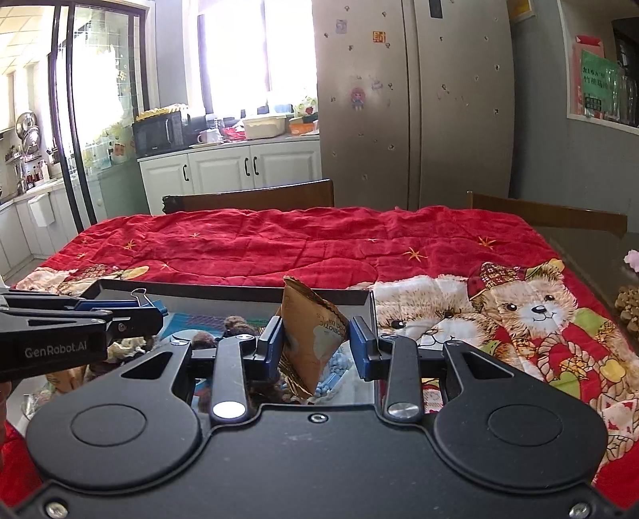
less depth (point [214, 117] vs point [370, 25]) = point [370, 25]
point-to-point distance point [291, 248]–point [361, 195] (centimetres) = 98.1
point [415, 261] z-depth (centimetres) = 35.7
